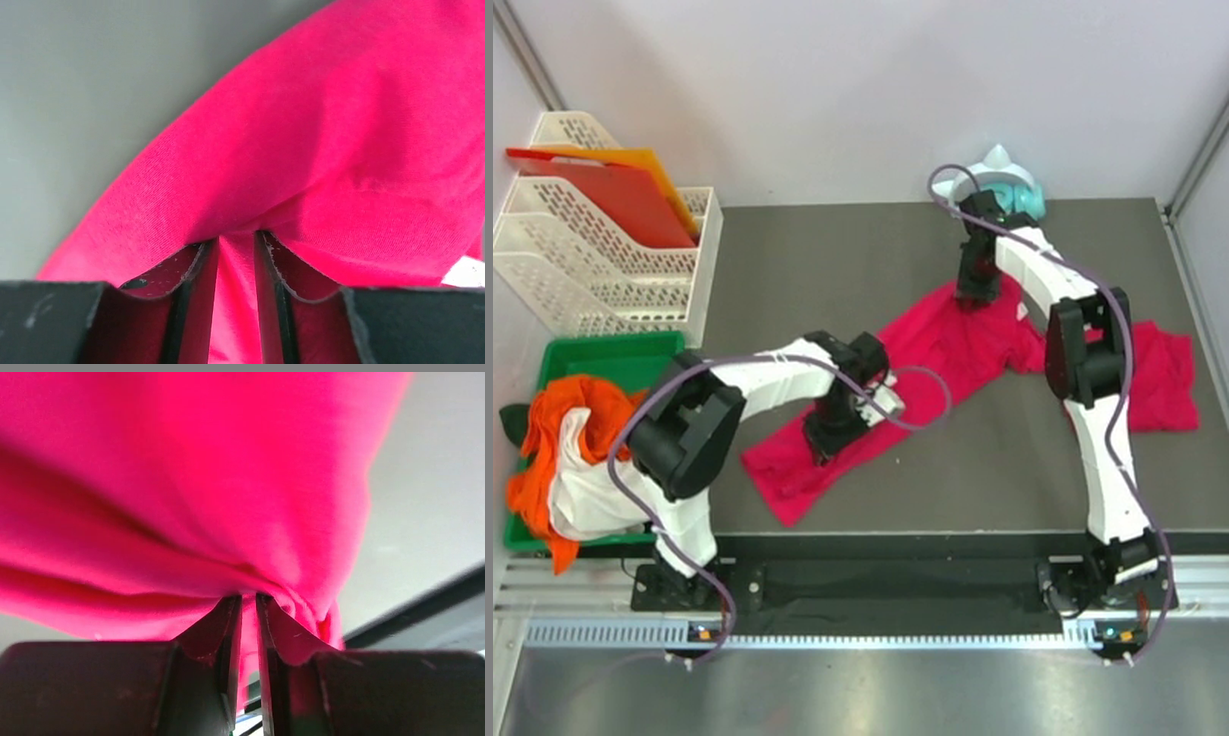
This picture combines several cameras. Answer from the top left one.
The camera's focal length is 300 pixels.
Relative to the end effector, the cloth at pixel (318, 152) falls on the right.
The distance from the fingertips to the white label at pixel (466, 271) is 11.8 centimeters.
